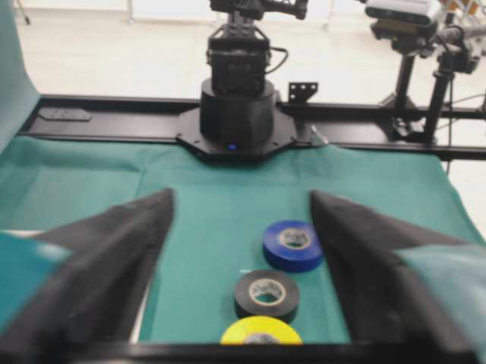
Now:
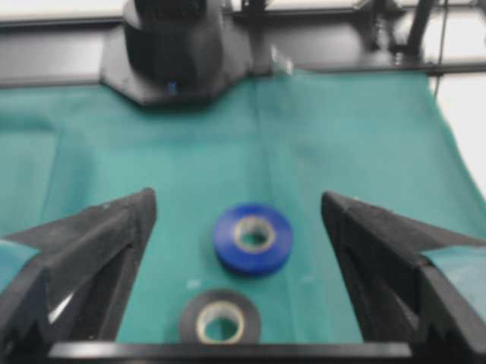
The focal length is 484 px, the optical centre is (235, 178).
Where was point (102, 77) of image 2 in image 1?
[178, 139]
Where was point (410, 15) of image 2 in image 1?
[425, 118]
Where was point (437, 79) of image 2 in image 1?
[448, 163]
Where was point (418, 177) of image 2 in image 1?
[429, 221]
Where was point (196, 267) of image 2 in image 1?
[247, 261]
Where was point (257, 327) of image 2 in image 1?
[295, 295]
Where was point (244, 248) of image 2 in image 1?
[287, 246]
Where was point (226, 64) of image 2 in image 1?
[275, 136]
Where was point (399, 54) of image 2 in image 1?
[414, 143]
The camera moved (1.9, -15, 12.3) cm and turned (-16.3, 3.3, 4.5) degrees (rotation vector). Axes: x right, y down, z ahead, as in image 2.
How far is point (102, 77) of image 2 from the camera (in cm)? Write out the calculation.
Same point in image 1: (178, 139)
Lens distortion: small
Corrected for the turn = (178, 139) rotated by (16.3, -3.3, -4.5) degrees = (136, -2)
Disparity in y = -2 - 77 = -79 px
Pixels from centre = -2 - 178 = -180 px
Depth = (focal length * move down - pixels from centre * move ahead) / disparity = (484 * (-15) - (-180) * 12.3) / (-79) = (-7260 - (-2214)) / (-79) = -5046 / (-79) = 63.9 cm
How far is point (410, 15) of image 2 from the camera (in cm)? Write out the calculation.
Same point in image 1: (425, 118)
Lens distortion: small
Corrected for the turn = (425, 118) rotated by (16.3, -3.3, -4.5) degrees = (397, -43)
Disparity in y = -43 - 15 = -58 px
Pixels from centre = -43 - 178 = -221 px
Depth = (focal length * move down - pixels from centre * move ahead) / disparity = (484 * (-15) - (-221) * 12.3) / (-58) = (-7260 - (-2718.3)) / (-58) = -4541.7 / (-58) = 78.3 cm
